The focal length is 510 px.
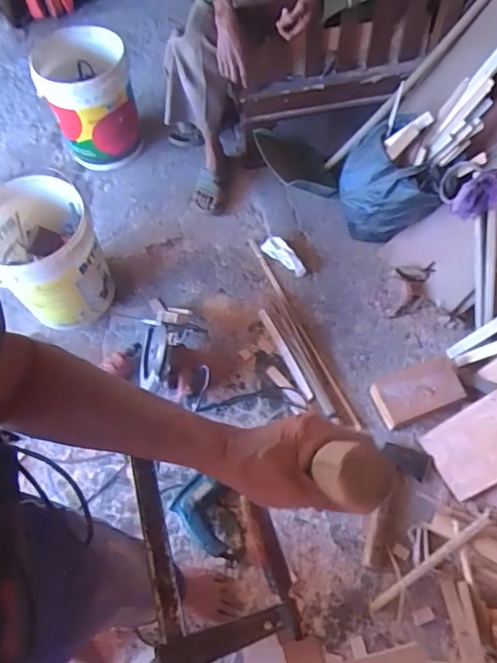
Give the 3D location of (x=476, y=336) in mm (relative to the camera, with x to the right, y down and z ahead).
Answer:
(634, 13, 1431)

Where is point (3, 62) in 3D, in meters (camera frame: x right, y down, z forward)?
(-1.029, -1.132, 2.168)

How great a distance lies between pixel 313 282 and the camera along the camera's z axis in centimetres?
163.0

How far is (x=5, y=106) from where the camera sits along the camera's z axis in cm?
205.0

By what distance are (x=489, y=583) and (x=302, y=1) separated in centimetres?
147.7

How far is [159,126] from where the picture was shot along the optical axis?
1863 mm

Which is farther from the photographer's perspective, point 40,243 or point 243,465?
point 40,243

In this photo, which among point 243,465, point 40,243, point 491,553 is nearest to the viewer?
point 243,465

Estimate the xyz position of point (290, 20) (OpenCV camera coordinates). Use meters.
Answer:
(0.107, -0.798, 1.320)

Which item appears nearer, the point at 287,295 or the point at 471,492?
the point at 471,492

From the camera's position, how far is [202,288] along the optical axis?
1634mm

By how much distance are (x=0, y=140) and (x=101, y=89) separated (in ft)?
1.96

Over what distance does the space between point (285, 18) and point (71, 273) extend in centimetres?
85.5

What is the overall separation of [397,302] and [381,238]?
22.3cm

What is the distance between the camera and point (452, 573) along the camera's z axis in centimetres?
121.3

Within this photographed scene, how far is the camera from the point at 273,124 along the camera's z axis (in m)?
1.73

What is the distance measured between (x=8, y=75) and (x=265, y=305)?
1545mm

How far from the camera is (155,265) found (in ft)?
5.52

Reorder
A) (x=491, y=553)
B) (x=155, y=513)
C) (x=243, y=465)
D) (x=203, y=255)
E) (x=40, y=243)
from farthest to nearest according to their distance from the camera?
(x=203, y=255)
(x=40, y=243)
(x=491, y=553)
(x=155, y=513)
(x=243, y=465)

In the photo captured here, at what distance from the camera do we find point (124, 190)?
72.05 inches

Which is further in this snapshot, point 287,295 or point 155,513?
point 287,295

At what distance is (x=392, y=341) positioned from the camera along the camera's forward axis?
1521 millimetres

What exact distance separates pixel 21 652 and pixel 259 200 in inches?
62.47
